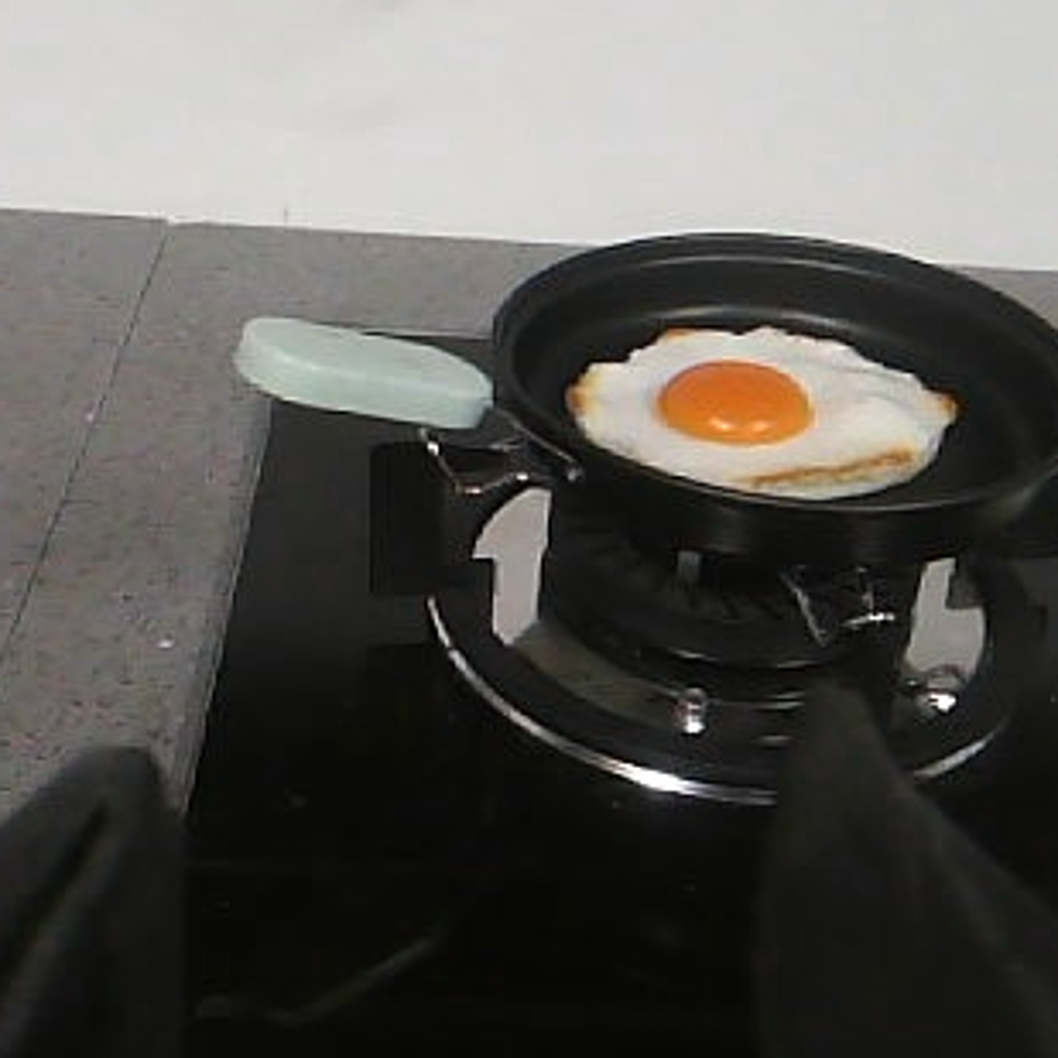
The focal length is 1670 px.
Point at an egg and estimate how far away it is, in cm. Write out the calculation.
Pixel: (782, 412)
Edge pixels: (583, 374), (935, 445)
Size in pixels = √((935 - 583)² + (445 - 374)²) = 359 px
True size ≈ 9.9 cm
Distance from the camera = focal length · true size / size in pixels = 1670 · 9.9 / 359 = 46.1 cm
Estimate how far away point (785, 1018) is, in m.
0.111
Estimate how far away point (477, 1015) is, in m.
0.375
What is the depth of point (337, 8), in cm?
67.5
